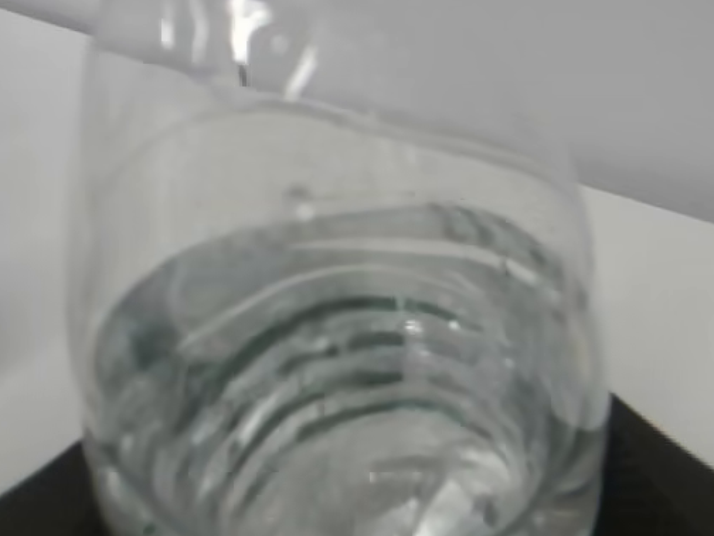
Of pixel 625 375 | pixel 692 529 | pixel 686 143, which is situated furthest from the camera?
pixel 686 143

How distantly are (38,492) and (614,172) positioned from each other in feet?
0.998

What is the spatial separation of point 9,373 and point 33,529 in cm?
19.5

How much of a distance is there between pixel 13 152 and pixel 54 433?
20.6 centimetres

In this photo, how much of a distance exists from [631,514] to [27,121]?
404 mm

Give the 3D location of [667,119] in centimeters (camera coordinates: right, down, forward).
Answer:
(13.6, -6.5, 30.0)

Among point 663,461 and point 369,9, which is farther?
point 369,9

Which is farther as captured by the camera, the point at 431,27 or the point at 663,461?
the point at 431,27

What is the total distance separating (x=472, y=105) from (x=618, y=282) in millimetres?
143

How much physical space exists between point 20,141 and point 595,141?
0.301m

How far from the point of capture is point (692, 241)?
269 mm

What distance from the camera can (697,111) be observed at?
0.290 m

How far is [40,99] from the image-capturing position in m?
0.424

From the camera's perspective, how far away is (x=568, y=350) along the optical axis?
0.766 feet

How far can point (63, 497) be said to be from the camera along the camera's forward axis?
78 millimetres

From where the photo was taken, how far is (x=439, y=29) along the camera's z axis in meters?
0.351

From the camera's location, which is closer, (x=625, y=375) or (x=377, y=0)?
(x=625, y=375)

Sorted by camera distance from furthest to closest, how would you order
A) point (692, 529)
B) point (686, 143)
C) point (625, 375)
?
1. point (686, 143)
2. point (625, 375)
3. point (692, 529)

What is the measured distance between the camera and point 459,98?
0.362 m

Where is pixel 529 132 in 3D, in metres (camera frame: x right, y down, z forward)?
(0.088, -0.069, 0.351)

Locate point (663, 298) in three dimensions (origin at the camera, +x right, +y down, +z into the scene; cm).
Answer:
(10.8, 1.1, 24.5)

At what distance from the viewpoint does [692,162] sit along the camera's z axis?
30.3 centimetres

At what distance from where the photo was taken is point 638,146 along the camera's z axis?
315 millimetres
